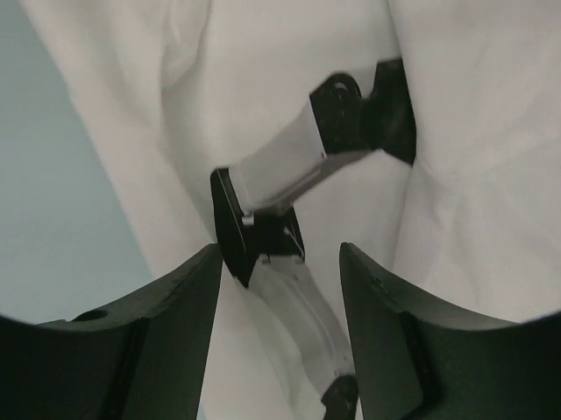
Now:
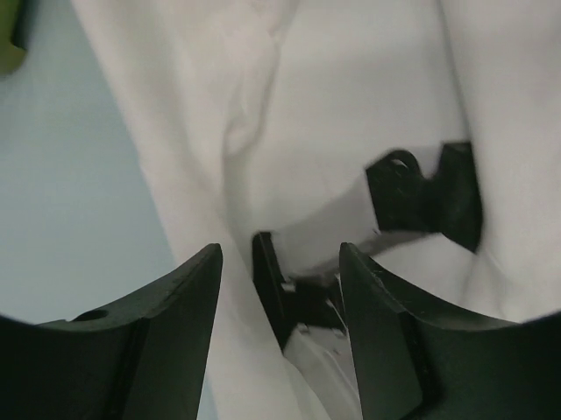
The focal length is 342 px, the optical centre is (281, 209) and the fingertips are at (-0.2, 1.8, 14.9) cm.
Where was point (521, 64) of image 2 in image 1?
out of view
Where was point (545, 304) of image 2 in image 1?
[471, 204]
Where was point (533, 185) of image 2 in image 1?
[457, 92]
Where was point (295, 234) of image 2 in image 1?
[250, 168]
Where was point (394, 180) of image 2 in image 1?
[336, 104]
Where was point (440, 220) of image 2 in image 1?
[380, 137]
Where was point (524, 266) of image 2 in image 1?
[453, 170]
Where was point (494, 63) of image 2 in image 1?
out of view
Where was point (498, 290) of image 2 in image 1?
[431, 195]
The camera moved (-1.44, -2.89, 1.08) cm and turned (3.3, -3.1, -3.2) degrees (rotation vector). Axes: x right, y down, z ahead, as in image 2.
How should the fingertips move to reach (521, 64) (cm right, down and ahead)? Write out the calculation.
In image 1: out of view, so can't triangulate
Depth by eye ≈ 13.0 cm
Right of the camera = (x − centre x) × depth ÷ focal length = (521 − 281) × 13.0 ÷ 342 = 9.1 cm
Down from the camera = (y − centre y) × depth ÷ focal length = (64 − 209) × 13.0 ÷ 342 = -5.5 cm
From the fingertips = (right, down, depth) − fingertips = (9.1, -5.5, 13.0) − (-0.2, 1.8, 14.9) = (9.3, -7.3, -1.9) cm
Would the fingertips close on that exact spot? no
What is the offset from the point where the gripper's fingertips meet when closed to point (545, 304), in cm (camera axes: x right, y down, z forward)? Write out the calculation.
In image 1: (471, 204)
Lens distortion: small
With the camera's turn undone = (471, 204) rotated by (-3.3, 3.1, 3.2) degrees = (496, 235)
Shift in y = 235 − 304 = -69 px
Pixels from centre = 235 − 209 = 26 px
Depth = (focal length × move down − pixels from centre × move ahead) ÷ shift = (342 × (-2.89) − 26 × 1.08) ÷ (-69) = (-988.38 − 28.08) ÷ (-69) = -1016.46 ÷ (-69) = 14.7 cm
Right of the camera ≈ 11.5 cm
Down from the camera ≈ 4.2 cm
From the fingertips = (right, down, depth) − fingertips = (11.5, 4.2, 14.7) − (-0.2, 1.8, 14.9) = (11.7, 2.4, -0.2) cm
Would the fingertips close on that exact spot? no
